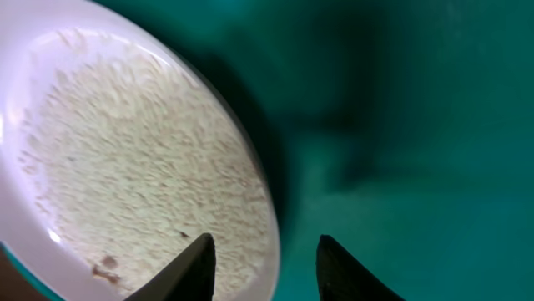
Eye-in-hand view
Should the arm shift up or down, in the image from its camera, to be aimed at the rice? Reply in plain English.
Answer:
Up, toward the rice.
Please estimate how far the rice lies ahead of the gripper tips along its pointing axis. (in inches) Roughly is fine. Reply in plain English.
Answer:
Something like 2 inches.
